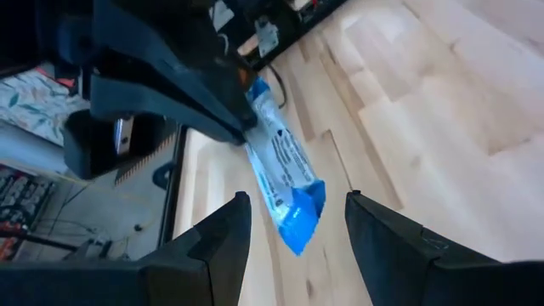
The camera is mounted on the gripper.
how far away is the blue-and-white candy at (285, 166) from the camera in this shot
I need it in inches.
4.5in

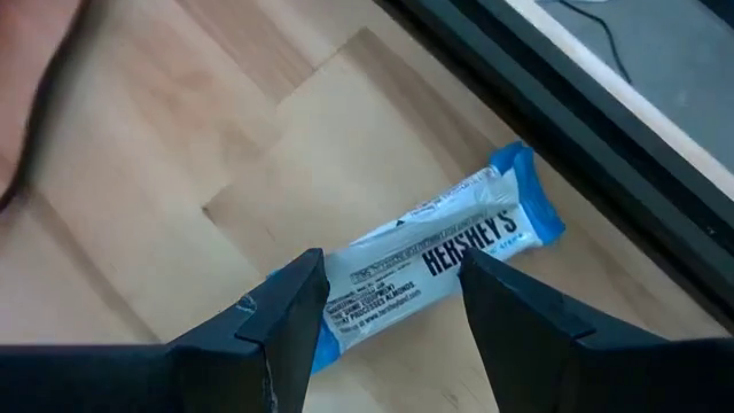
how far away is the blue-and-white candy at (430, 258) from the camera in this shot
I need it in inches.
4.5in

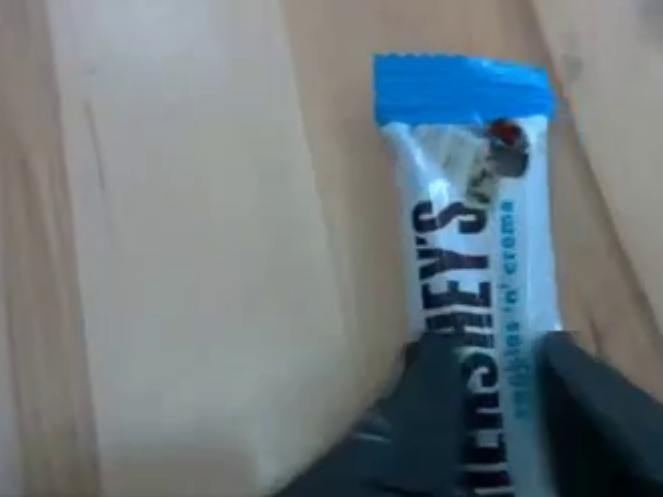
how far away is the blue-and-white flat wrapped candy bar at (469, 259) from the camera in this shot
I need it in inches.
3.3in

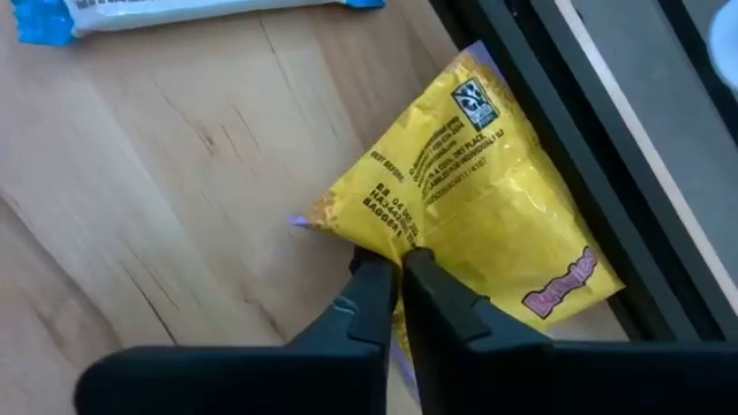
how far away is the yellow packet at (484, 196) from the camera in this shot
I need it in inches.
3.8in

